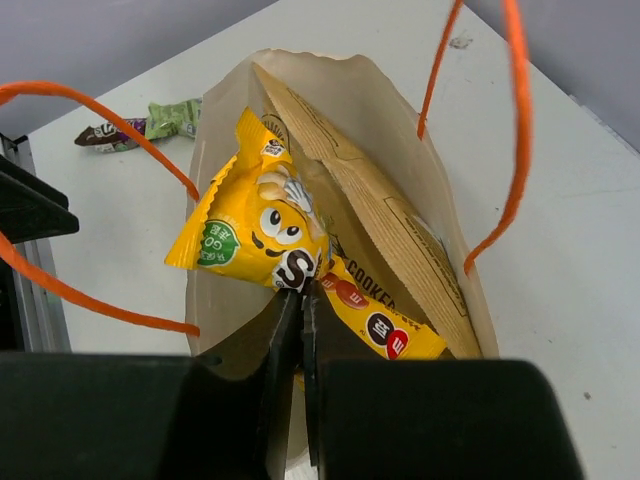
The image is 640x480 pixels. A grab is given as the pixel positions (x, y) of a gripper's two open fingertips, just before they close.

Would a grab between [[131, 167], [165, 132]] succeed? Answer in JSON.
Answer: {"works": true}

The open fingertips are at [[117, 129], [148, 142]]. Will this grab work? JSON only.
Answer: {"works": false, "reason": "too_narrow"}

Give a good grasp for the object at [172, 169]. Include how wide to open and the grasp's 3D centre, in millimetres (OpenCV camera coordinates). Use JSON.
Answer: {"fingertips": [[121, 143], [141, 126]], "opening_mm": 31, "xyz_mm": [-232, -136, 479]}

